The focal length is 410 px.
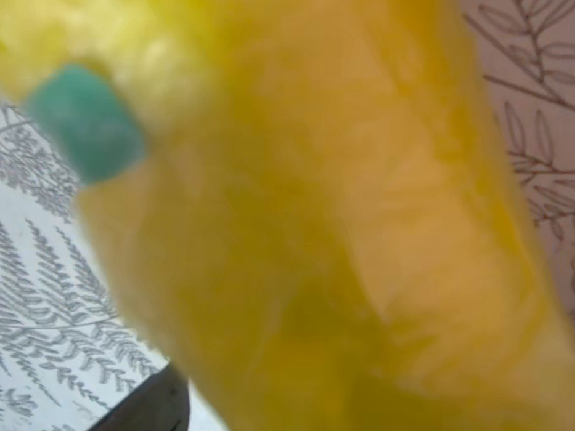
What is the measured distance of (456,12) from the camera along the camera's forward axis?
0.201 ft

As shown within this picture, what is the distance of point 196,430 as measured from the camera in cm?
18.8

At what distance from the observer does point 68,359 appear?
20.3cm

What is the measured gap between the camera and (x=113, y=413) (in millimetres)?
90

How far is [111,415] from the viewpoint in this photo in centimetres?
8.9

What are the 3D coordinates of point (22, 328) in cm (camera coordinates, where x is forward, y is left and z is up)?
(20.6, 10.6, -4.2)

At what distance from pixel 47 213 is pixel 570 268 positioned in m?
0.152

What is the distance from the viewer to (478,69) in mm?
65

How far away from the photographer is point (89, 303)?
171mm

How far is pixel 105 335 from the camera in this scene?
17.8 cm

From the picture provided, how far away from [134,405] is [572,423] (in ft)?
0.271

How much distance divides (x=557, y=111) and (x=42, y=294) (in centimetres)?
18.5

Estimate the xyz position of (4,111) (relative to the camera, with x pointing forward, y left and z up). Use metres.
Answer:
(0.133, 0.077, 0.028)

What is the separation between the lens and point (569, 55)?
58mm

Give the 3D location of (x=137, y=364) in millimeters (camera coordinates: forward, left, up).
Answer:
(180, 54, -51)

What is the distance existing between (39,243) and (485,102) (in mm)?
154
